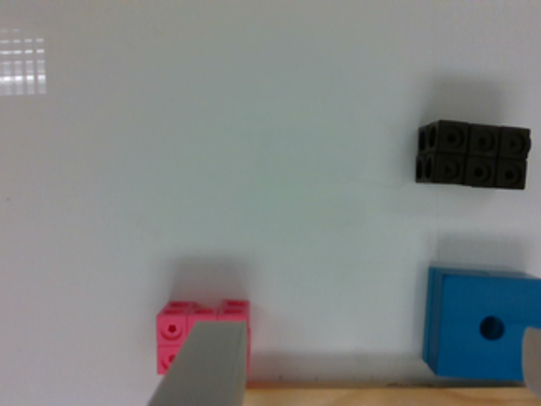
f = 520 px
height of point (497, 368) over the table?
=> 1.1 inches
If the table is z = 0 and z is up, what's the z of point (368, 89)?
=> 0.0 inches
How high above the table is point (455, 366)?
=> 1.1 inches
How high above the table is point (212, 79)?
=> 0.0 inches
